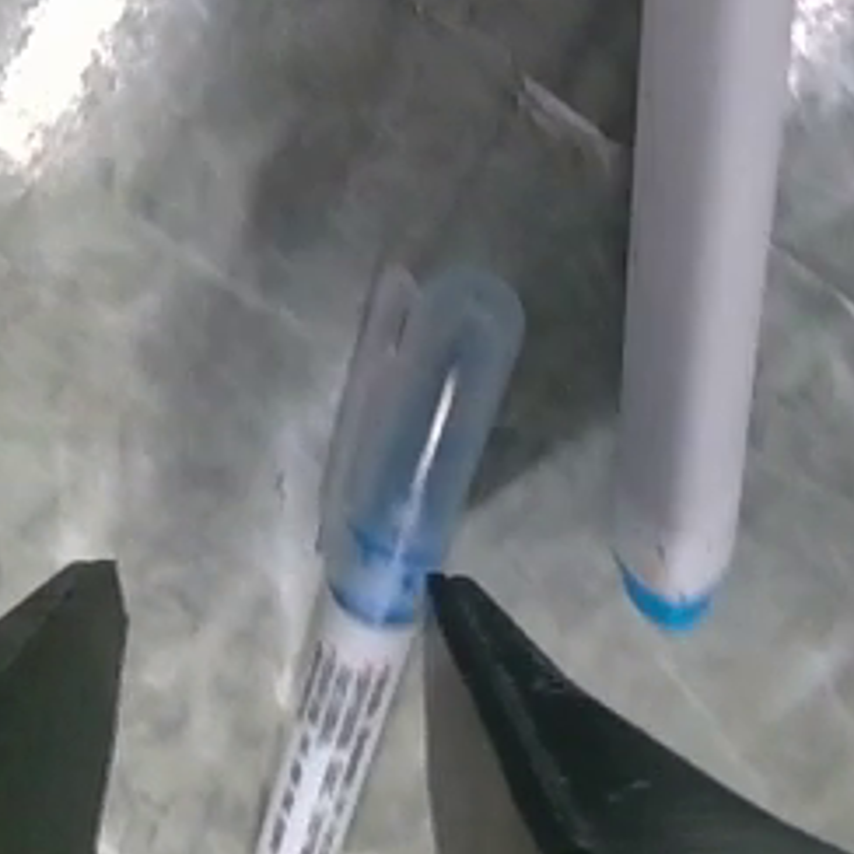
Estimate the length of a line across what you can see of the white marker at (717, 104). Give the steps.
Real span: about 1.2 cm
Endpoints: (638, 98), (781, 110)
Span in pixels = sqrt((781 - 638)^2 + (110 - 98)^2) = 144 px
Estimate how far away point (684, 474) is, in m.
0.140
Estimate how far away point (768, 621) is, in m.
0.163
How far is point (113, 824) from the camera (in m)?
0.204
